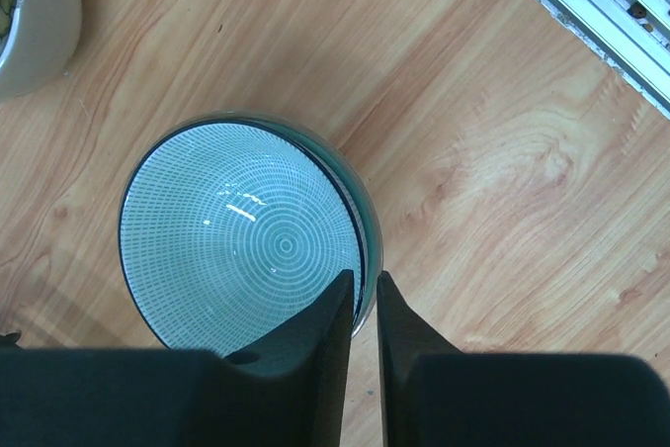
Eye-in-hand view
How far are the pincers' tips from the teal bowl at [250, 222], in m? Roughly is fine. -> Around 0.09 metres
